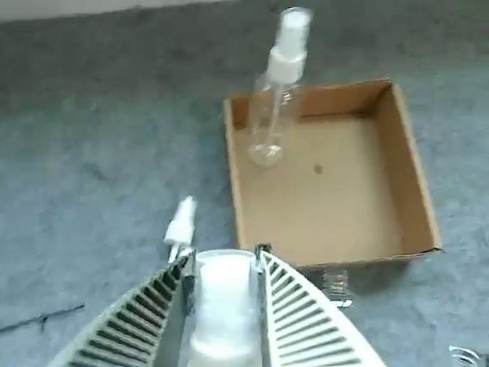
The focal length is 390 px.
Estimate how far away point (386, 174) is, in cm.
35.7
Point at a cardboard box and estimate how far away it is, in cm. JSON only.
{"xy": [344, 199], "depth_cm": 35.0}
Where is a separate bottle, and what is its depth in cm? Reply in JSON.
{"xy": [275, 99], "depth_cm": 28.4}
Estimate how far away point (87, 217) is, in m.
0.352
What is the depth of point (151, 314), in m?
0.105
